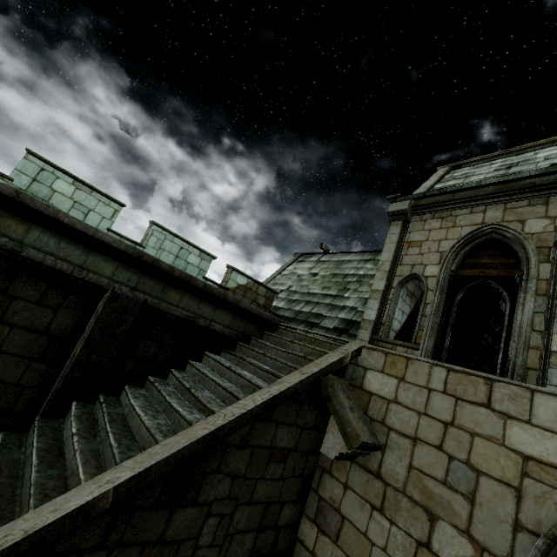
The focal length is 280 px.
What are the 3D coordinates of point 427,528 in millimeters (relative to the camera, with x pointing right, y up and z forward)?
(1807, -3029, 3371)

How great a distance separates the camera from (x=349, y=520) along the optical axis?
399 cm

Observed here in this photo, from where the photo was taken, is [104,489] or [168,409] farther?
[168,409]

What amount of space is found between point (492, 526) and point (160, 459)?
363cm

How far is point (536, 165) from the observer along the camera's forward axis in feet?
25.0

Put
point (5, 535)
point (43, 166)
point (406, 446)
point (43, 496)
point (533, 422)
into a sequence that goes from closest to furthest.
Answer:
point (5, 535), point (43, 496), point (533, 422), point (406, 446), point (43, 166)

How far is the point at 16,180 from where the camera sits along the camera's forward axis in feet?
21.9

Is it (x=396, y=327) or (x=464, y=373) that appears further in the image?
(x=396, y=327)

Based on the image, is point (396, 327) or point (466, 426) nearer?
point (466, 426)

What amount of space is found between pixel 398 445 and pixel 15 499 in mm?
4598

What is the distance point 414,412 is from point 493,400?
3.25 ft

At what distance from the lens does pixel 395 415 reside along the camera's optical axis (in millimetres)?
4164

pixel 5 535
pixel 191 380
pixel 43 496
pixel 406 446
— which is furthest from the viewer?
pixel 191 380

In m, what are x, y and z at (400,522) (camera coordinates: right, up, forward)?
(1.57, -3.13, 3.58)

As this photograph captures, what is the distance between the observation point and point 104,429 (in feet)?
12.5

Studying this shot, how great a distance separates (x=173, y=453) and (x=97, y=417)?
6.96ft

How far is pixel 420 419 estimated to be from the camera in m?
3.91

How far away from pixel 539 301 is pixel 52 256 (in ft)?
28.1

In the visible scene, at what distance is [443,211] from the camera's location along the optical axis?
7.65 m

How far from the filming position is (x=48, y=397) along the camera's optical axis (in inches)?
173

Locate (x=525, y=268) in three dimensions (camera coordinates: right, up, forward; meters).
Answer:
(5.09, 0.21, 5.74)

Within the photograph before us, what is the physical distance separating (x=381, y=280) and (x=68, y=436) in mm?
7419

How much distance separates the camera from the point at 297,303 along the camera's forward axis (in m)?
12.4
